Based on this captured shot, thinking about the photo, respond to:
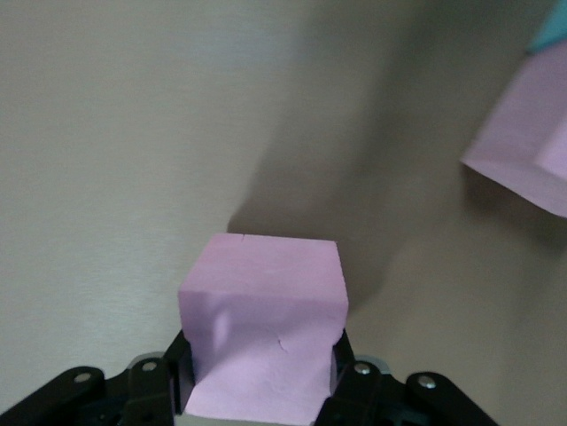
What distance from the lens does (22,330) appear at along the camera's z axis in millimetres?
201

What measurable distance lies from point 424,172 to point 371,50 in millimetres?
68

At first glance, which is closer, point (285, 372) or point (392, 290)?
point (285, 372)

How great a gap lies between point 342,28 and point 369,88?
0.03 m

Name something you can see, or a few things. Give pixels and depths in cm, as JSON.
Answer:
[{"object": "pink block", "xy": [263, 324], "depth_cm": 12.5}]

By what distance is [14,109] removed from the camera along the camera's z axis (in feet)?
0.58

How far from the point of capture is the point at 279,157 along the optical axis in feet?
0.59

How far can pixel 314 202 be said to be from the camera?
0.604 feet

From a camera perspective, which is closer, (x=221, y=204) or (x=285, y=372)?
(x=285, y=372)

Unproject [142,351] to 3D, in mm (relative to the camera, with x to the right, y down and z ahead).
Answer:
(-86, 80, 203)

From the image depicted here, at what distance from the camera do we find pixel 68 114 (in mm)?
177

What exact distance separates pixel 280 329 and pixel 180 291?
3.9 cm

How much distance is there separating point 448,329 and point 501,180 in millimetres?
89

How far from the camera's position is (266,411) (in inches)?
5.44

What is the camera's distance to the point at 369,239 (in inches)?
7.39

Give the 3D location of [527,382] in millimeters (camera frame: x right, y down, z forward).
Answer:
(144, 98, 203)

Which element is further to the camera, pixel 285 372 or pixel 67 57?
pixel 67 57

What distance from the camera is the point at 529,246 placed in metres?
0.19
